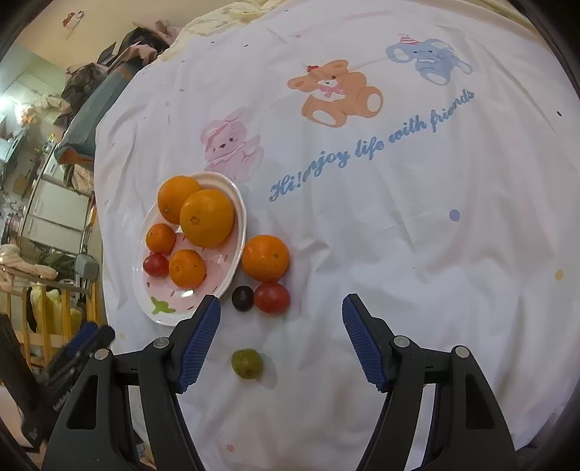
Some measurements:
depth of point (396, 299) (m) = 0.155
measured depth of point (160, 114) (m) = 0.398
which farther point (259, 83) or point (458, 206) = point (259, 83)
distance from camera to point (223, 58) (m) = 0.365
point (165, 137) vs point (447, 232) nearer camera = point (447, 232)
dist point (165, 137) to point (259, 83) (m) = 0.203
